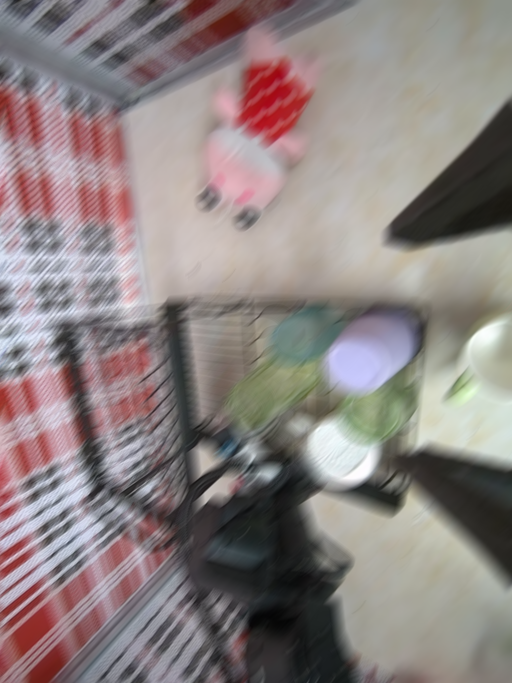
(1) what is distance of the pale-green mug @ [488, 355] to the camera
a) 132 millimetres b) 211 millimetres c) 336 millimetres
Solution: c)
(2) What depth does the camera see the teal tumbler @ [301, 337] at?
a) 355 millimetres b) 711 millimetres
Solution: a)
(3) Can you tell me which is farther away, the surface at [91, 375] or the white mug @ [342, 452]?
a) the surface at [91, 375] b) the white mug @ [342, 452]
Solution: a)
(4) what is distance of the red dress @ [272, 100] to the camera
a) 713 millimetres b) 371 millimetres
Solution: b)
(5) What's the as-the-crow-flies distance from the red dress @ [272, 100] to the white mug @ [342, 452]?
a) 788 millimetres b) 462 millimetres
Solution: b)
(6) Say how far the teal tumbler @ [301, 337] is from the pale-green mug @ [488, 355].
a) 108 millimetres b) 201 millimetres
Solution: b)
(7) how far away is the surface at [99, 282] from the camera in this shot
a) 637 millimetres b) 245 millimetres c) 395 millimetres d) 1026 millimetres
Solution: a)
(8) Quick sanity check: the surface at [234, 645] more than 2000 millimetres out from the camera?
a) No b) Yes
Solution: a)
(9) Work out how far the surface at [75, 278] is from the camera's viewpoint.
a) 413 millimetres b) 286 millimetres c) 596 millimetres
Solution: c)
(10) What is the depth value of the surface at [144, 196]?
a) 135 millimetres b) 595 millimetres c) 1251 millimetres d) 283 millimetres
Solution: b)
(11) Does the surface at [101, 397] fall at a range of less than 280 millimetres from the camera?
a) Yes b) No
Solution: b)
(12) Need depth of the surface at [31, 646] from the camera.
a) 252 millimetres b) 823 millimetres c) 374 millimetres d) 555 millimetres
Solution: d)
